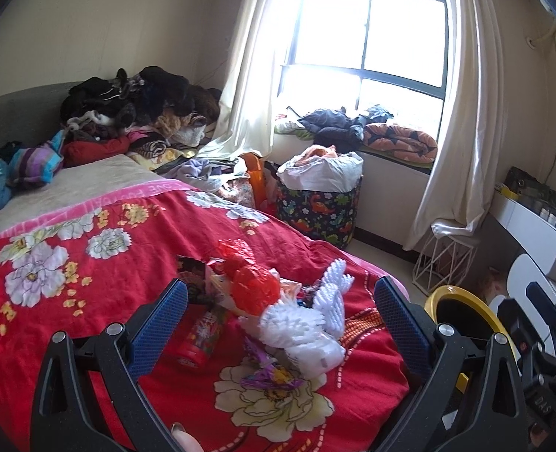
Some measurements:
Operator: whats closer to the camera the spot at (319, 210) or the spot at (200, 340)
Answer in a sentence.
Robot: That would be the spot at (200, 340).
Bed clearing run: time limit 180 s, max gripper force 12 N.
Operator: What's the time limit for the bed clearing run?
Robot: 180 s
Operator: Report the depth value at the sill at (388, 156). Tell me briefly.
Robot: 137.8 cm or so.
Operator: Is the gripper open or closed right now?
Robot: open
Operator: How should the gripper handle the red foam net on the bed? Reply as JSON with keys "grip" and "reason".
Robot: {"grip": "light pinch", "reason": "soft mesh that squashes easily"}
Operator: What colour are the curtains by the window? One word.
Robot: White
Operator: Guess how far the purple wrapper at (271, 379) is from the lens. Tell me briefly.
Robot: Looks like 20.4 cm.
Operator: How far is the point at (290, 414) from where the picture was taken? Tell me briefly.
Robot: Around 17.7 cm.
